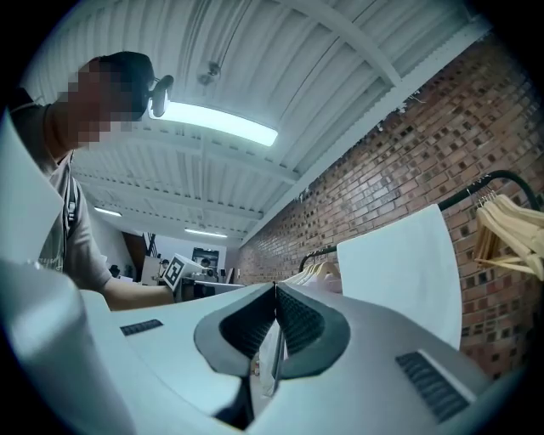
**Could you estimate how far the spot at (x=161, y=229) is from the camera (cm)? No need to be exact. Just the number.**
337

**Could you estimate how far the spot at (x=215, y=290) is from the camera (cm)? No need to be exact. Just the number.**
20

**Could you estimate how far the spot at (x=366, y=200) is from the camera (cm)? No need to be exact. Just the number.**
82

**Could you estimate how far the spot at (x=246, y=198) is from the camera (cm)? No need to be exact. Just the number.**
259

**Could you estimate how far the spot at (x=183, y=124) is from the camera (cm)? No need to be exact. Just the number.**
113

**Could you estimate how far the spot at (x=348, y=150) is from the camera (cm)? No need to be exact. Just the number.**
104

